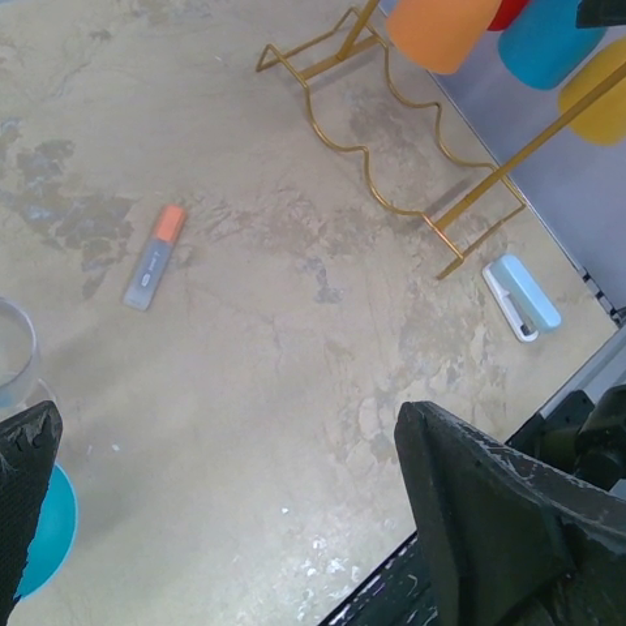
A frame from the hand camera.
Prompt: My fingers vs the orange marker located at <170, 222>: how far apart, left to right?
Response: left by 9.1 cm

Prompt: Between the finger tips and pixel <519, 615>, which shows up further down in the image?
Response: pixel <519, 615>

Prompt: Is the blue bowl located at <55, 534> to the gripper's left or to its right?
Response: left

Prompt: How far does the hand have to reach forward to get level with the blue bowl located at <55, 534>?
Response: approx. 4.1 cm

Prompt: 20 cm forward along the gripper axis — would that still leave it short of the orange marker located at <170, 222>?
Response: yep

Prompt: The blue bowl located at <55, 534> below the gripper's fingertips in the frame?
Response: yep

